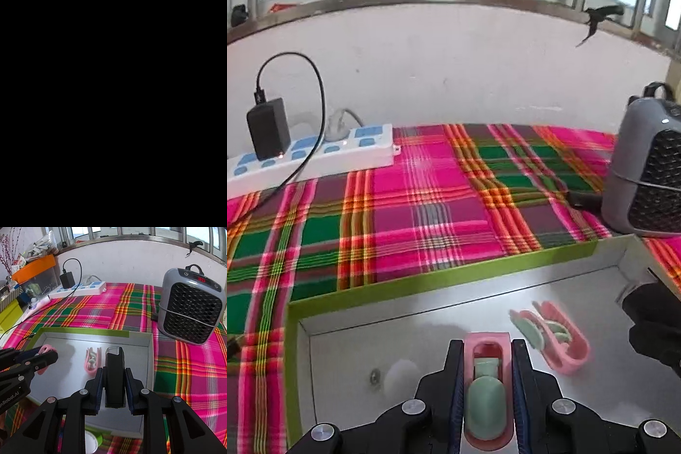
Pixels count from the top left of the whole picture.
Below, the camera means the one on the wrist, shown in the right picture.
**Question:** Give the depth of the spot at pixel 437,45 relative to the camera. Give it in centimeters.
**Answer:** 42.0

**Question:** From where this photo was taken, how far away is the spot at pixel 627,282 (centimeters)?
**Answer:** 20.2

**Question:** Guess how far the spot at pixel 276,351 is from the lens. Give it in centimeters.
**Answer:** 15.2

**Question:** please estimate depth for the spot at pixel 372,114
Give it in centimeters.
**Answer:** 46.8

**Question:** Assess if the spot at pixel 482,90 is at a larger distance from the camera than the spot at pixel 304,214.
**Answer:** Yes

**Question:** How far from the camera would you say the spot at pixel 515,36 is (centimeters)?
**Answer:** 42.4

